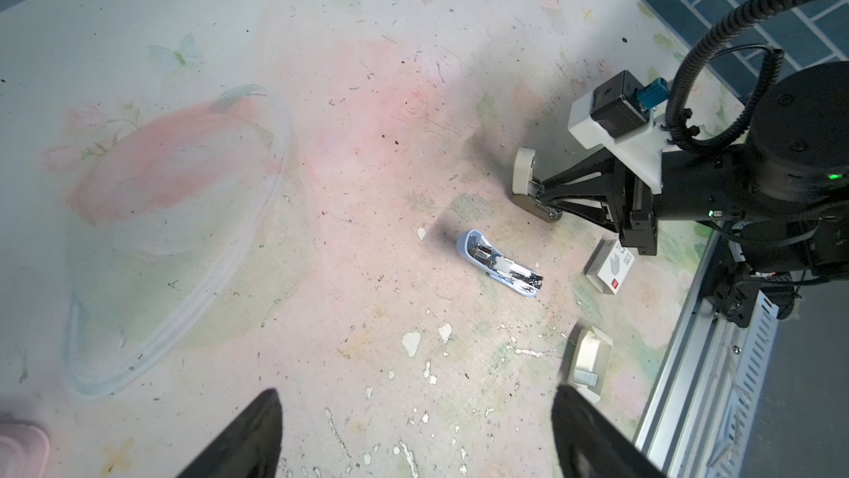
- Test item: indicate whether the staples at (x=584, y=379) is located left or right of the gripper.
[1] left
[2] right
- 2
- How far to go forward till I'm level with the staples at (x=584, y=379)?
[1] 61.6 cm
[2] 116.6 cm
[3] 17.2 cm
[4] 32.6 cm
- 3
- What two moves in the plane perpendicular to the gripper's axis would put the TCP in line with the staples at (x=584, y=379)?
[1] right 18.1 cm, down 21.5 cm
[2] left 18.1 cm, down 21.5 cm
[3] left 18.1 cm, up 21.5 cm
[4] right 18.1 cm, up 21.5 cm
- 1
